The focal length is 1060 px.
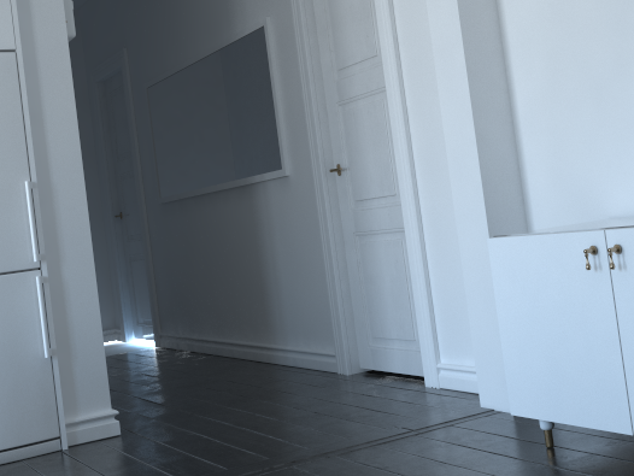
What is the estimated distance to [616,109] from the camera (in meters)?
3.79

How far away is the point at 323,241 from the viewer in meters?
5.96

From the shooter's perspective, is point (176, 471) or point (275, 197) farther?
point (275, 197)

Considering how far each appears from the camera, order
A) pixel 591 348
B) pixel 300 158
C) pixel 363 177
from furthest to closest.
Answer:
1. pixel 300 158
2. pixel 363 177
3. pixel 591 348

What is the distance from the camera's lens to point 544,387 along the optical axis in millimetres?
3484

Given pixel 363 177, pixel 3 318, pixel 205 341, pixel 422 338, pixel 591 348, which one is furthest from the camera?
pixel 205 341

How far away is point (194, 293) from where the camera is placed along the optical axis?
26.3 feet

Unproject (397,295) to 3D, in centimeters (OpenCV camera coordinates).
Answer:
(41, 29, 547)

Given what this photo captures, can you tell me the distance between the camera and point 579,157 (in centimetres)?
401

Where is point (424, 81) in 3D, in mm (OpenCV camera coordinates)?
(502, -729, 4885)

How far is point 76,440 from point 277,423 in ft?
3.07

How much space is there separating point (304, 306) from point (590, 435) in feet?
9.28

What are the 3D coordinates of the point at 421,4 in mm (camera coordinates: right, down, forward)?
(482, -1081, 4830)

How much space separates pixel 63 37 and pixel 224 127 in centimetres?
213

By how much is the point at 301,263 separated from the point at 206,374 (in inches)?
40.4

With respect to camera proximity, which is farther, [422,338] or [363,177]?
[363,177]

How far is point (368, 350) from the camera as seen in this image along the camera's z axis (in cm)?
582

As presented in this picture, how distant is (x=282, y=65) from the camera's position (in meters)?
6.21

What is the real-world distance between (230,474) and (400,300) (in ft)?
5.83

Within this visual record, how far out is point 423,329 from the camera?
5128 millimetres

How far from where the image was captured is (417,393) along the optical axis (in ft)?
16.5

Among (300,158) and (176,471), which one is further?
(300,158)

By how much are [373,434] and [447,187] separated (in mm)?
1218
